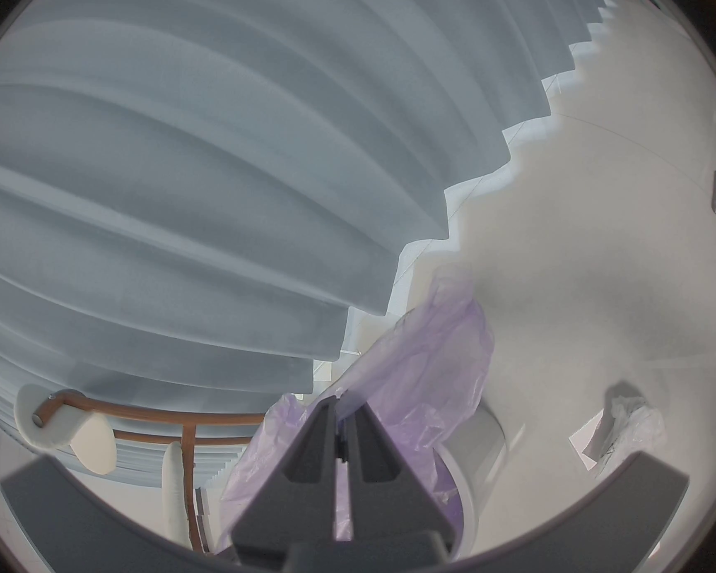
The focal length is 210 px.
Q1. camera to the surface at (317, 382) distance pls
Give it in cm.
A1. Around 62.8cm.

Q2. What's the camera depth reading for the surface at (367, 288), in cm?
A2. Around 44.8cm.

Q3. I'd like the distance from the camera to the surface at (326, 346). Give it in cm.
A3. Around 53.5cm.

Q4. What depth does the camera see the surface at (174, 314) at, in cm?
A4. Around 30.7cm.

Q5. I'm wondering how far the surface at (317, 382) is from the surface at (367, 288). Give it in cm.
A5. Around 37.6cm.

